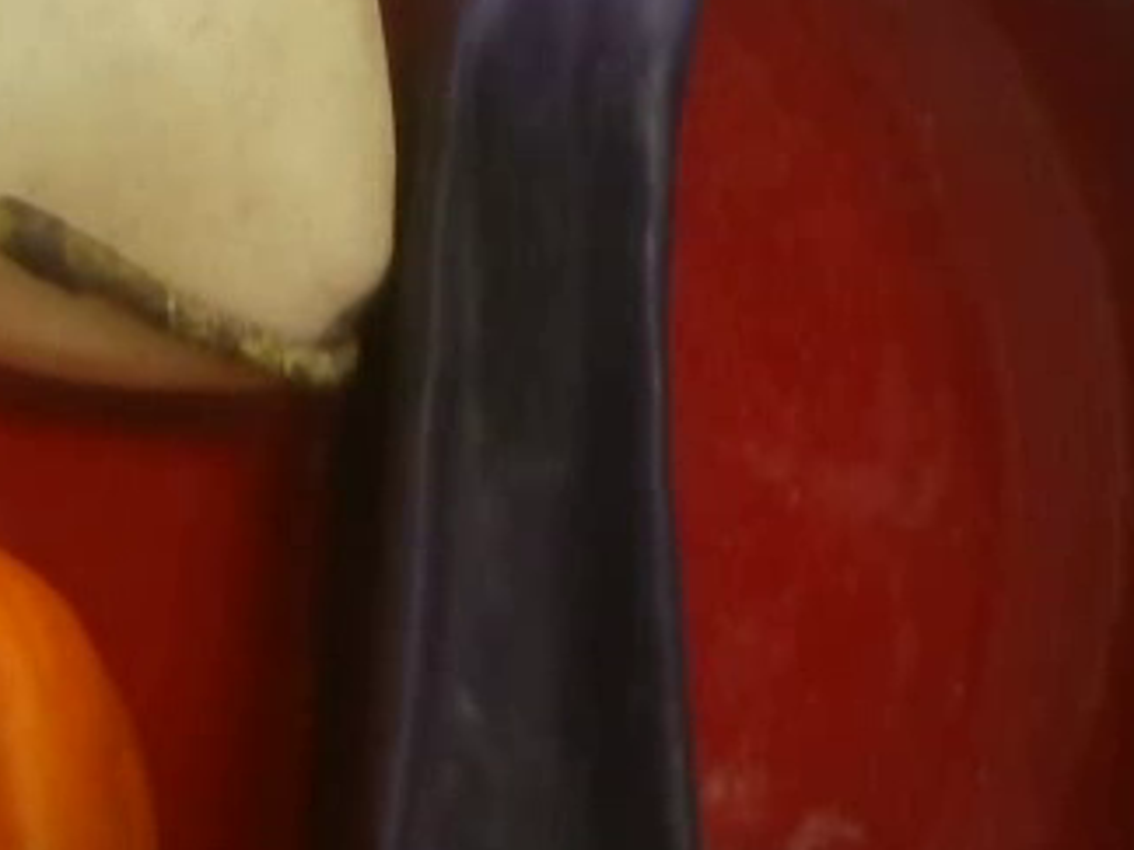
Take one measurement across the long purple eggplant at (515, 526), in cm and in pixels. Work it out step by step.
Actual size ≈ 2.9 cm
Opposite edges: (386, 525), (670, 528)
Size in the image = √((670 − 386)² + (528 − 525)²) = 284 px
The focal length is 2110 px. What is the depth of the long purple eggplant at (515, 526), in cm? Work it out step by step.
Depth = focal length × actual size ÷ size in the image = 2110 × 2.9 ÷ 284 = 21.5 cm
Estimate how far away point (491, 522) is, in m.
0.211
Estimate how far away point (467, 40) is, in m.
0.225
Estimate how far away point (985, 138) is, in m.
0.257
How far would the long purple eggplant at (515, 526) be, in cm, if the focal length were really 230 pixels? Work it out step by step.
Depth = focal length × actual size ÷ size in the image = 230 × 2.9 ÷ 284 = 2.3 cm
